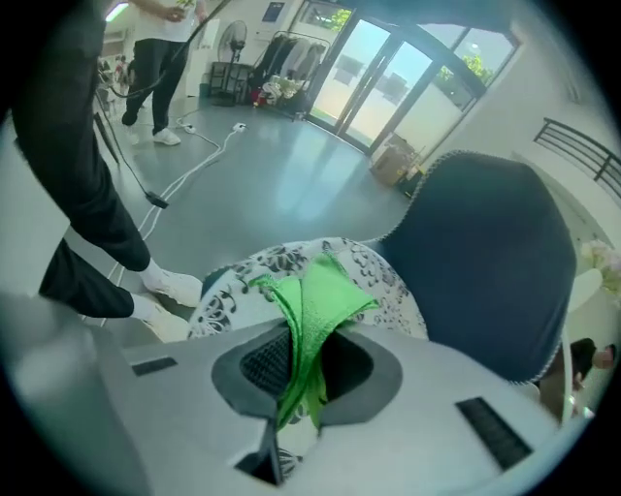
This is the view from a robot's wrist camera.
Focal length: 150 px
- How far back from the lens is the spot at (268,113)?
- about 71.4 inches
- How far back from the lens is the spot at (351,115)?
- about 83.4 inches
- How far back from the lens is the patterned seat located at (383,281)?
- about 9.8 inches
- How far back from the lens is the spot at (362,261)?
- about 9.7 inches
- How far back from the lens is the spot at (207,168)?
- about 31.8 inches
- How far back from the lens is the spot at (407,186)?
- about 88.8 inches
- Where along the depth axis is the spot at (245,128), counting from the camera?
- about 50.6 inches
